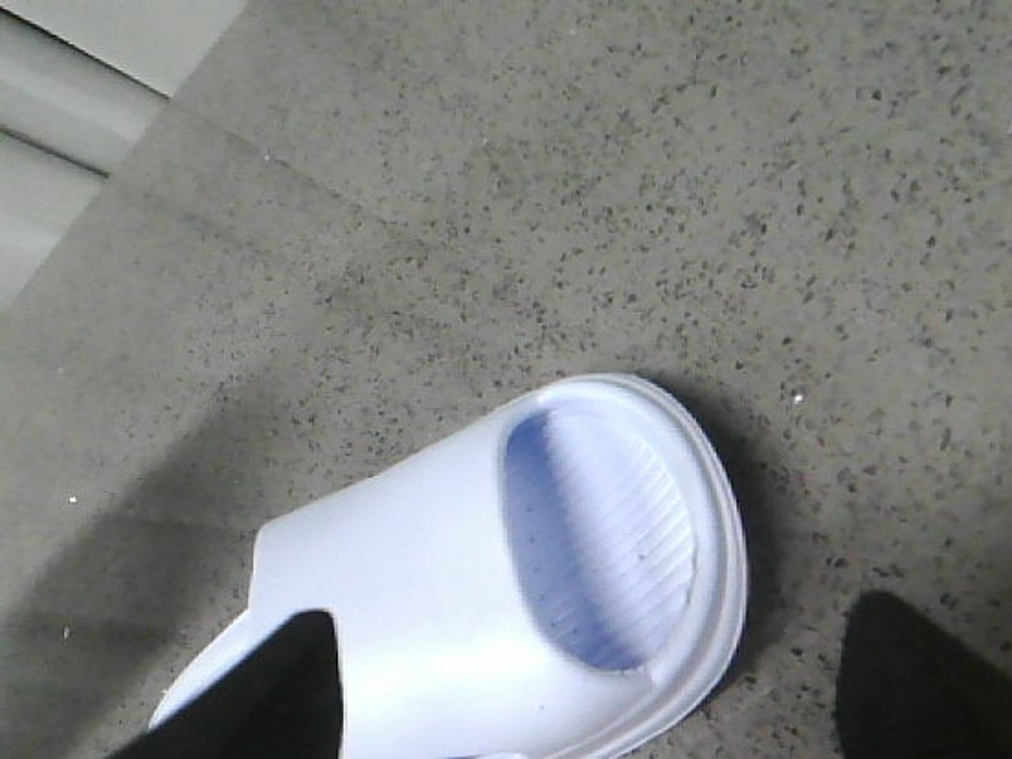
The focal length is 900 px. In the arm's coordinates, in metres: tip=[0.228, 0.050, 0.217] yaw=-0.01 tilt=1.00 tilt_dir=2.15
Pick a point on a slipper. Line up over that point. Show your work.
Slipper: at (533, 587)
Where the gripper would land: (906, 711)
Offset right in the image ≈ -0.065 m
Offset up in the image ≈ 0.030 m
Image right, in the arm's axes = (cos(yaw), sin(yaw)) = (cos(-0.01), sin(-0.01)) = (1.000, -0.010)
Image up, in the arm's axes = (-sin(yaw), cos(yaw)) = (0.010, 1.000)
Move = offset right × image right + offset up × image up = -0.065 × (1.000, -0.010) + 0.030 × (0.010, 1.000) = (-0.065, 0.031) m
Target = tip + move = (0.228, 0.050) + (-0.065, 0.031) = (0.163, 0.081) m
Distance to move = √((-0.065)² + 0.031²) = 0.072 m
Already lined up (within 0.02 m)? 0.072 ≥ 0.02, so no
